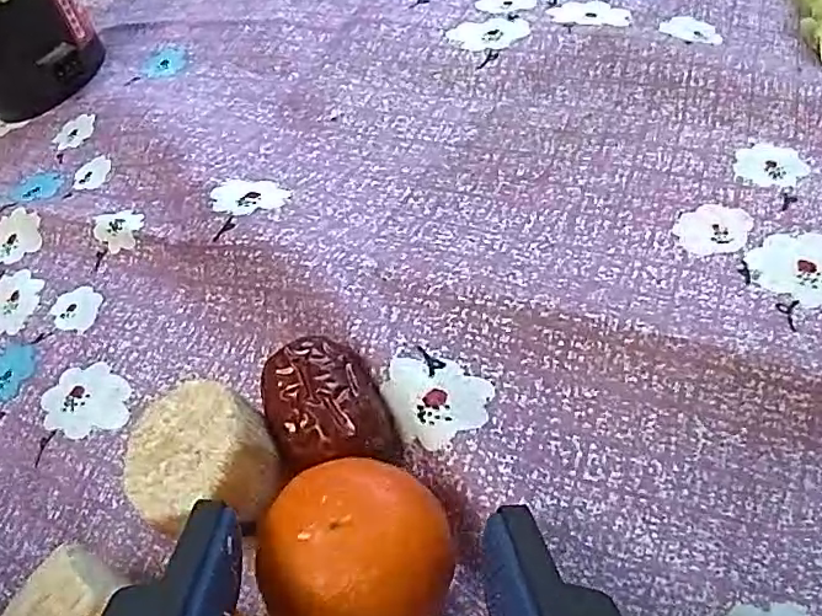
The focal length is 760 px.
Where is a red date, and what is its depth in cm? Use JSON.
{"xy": [324, 402], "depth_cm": 14.2}
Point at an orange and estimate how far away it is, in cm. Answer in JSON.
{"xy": [357, 556], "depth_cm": 11.3}
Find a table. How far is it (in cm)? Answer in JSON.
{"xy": [706, 246], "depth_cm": 16.0}
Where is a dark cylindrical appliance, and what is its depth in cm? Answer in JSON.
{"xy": [23, 23], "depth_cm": 26.0}
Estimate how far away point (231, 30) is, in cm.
27.8
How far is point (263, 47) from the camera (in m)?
0.263
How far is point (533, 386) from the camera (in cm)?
14.9
